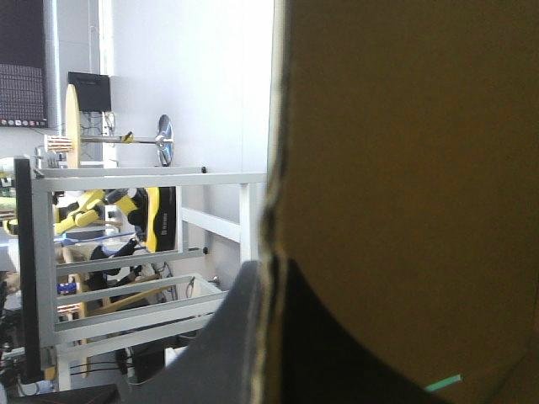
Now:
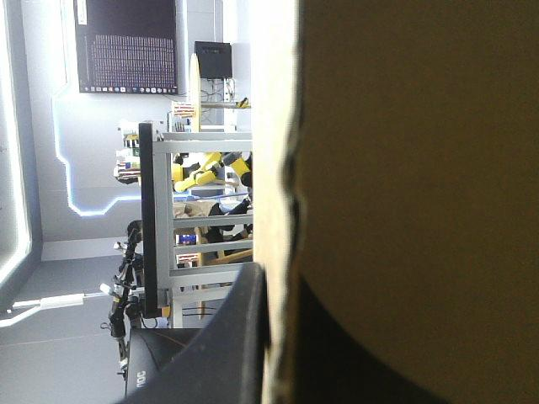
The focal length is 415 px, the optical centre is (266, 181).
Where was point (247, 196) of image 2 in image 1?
[134, 236]
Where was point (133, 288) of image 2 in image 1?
[7, 350]
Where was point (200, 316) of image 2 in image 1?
[86, 374]
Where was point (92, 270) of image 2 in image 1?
out of view
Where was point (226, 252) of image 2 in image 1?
[111, 299]
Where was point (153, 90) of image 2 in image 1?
[18, 122]
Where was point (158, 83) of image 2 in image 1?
[24, 115]
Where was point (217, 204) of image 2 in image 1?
[99, 247]
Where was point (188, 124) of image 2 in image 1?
[61, 159]
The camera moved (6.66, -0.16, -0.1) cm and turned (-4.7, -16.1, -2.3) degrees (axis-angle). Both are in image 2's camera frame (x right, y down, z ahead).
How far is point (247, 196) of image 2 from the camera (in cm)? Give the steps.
Same point in image 1: (134, 236)
Lens distortion: small
Corrected for the turn = (134, 236) rotated by (4.7, 16.1, 2.3) degrees = (254, 197)
Shift in x = 254 - 247 = 7 px, too small to triangulate
Estimated depth ≈ 363.4 cm
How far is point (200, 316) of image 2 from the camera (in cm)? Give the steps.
Same point in image 1: (86, 374)
Lens distortion: small
Corrected for the turn = (86, 374) rotated by (4.7, 16.1, 2.3) degrees = (210, 317)
Shift in x = 210 - 200 = 10 px
Pixels from centre = 210 - 266 = -56 px
Depth = (focal length · move right - pixels from centre · move ahead) / shift = (415 · 6.66 - (-56) · (-0.1)) / 10 = (2763.9 - 5.6) / 10 = 2758.3 / 10 = 275.8 cm
